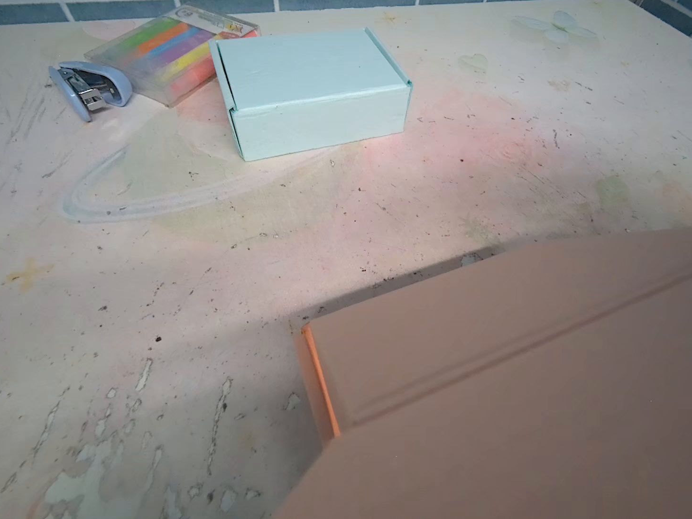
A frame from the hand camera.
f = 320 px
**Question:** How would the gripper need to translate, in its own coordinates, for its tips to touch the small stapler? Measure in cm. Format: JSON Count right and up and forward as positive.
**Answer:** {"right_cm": -23.0, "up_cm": 9.6, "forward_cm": 25.4}

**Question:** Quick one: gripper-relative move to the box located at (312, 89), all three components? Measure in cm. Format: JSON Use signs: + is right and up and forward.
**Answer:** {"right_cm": -3.7, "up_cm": 9.0, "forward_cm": 22.9}

